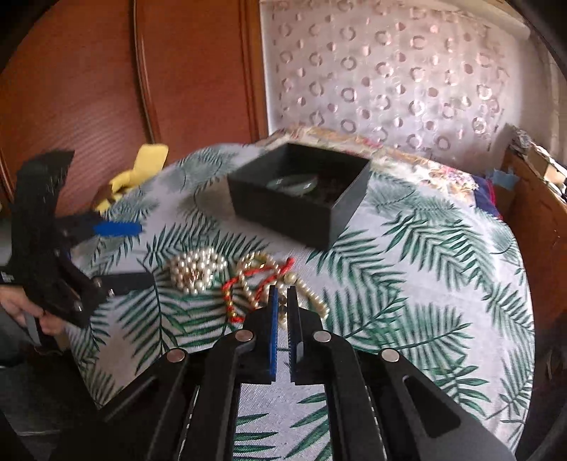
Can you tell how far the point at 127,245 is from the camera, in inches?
9.5
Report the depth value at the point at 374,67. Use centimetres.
133.1
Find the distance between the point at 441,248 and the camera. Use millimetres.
203
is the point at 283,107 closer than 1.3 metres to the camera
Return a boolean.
False
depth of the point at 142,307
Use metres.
0.174
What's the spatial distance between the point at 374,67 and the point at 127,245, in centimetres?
210.7
